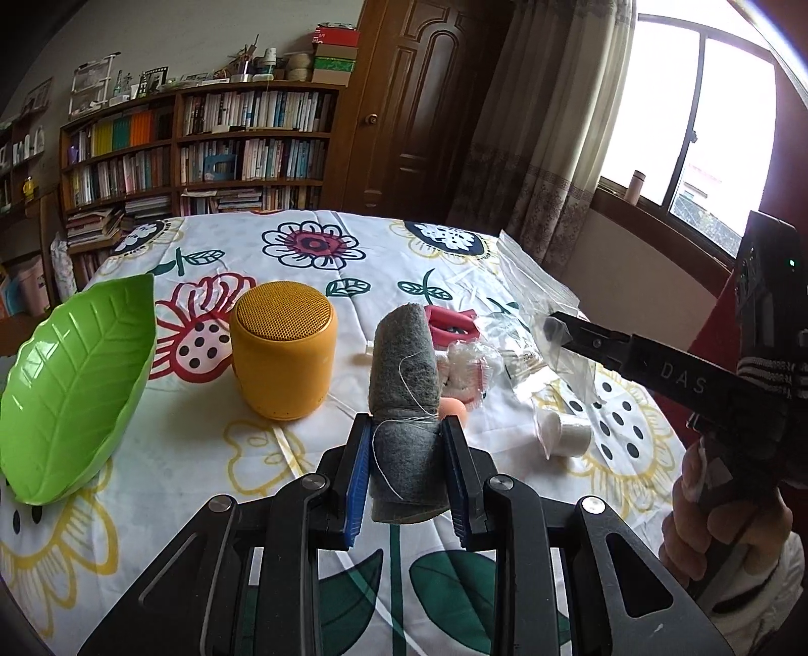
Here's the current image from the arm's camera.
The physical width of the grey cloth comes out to 2.4 centimeters.
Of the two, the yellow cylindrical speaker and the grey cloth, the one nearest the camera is the grey cloth.
